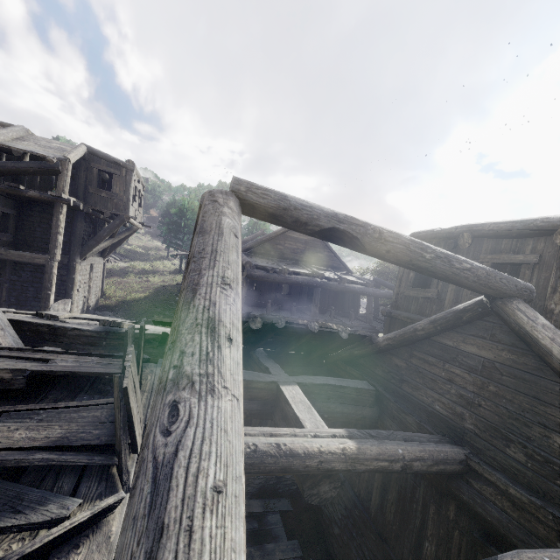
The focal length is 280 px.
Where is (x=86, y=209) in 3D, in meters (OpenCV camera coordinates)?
(-10.03, -3.65, 14.49)

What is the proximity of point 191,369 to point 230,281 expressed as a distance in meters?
0.80

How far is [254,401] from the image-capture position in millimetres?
5473

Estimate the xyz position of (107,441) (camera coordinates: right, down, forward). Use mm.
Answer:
(-1559, 1456, 2525)

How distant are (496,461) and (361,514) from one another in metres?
3.94

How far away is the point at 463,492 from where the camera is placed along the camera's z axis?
425 cm

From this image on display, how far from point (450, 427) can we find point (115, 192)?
1719 centimetres

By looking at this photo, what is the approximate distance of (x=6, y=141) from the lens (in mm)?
11852

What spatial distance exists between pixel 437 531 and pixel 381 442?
7.65 ft

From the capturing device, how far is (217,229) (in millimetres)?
2512

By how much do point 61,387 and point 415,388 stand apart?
5998 mm

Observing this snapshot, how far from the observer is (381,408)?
20.4 ft

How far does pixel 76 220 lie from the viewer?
47.2 feet

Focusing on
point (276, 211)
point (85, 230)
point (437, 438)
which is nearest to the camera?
point (276, 211)

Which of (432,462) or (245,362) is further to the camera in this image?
(245,362)

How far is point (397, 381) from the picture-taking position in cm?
614

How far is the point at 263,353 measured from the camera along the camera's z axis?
7.55 m

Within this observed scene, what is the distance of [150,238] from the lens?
73438 millimetres

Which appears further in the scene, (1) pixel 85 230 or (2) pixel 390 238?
(1) pixel 85 230

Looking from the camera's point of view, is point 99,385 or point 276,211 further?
point 99,385

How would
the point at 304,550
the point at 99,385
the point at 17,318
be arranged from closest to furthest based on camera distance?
1. the point at 99,385
2. the point at 17,318
3. the point at 304,550

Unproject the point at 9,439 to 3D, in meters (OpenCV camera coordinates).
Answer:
(-2.21, 1.31, 2.29)

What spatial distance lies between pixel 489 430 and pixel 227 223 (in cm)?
491
